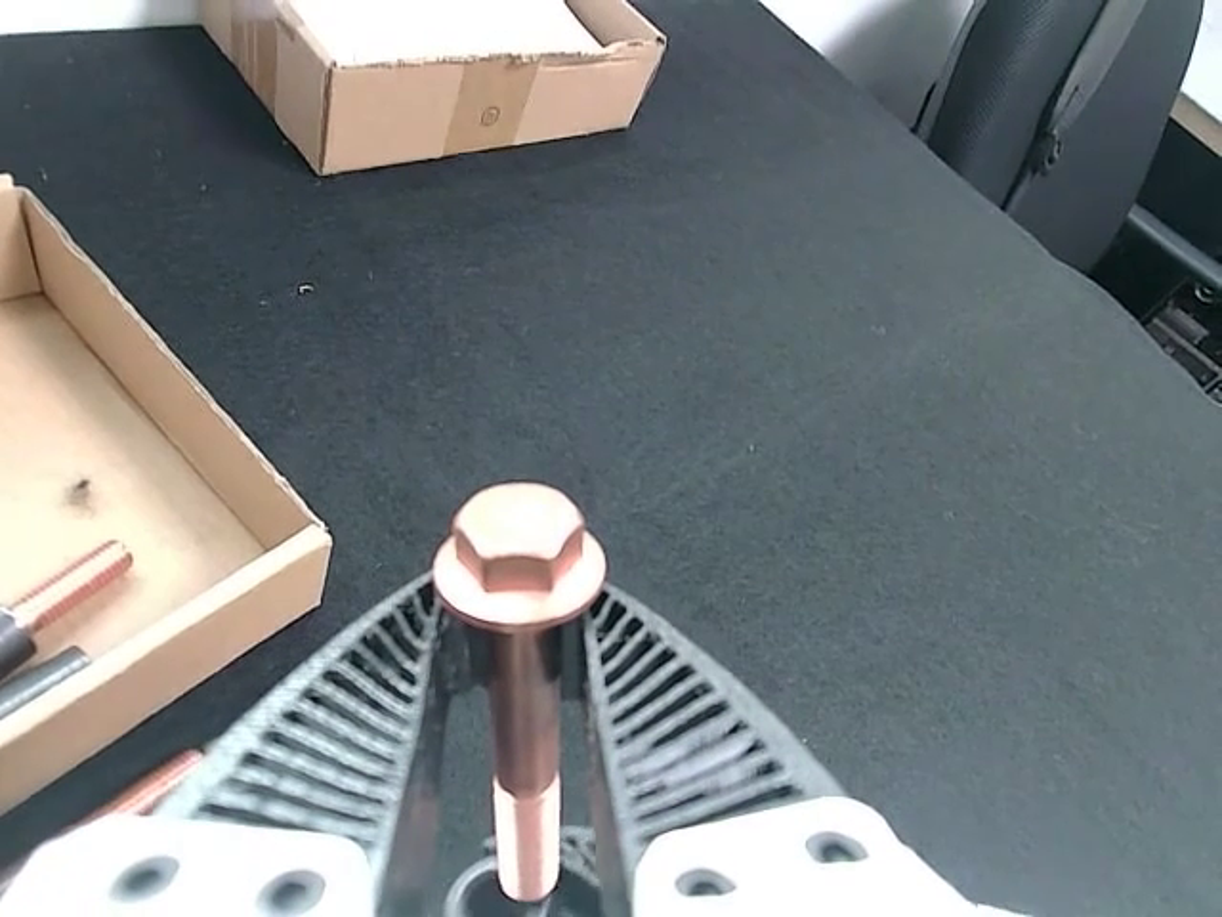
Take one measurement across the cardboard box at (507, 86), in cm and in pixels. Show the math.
Actual size ≈ 20.2 cm
Edges: (252, 86), (648, 86)
Size in the image = 648 - 252 = 396 px
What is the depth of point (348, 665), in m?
0.10
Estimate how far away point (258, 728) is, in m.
0.09
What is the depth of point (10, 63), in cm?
38.8
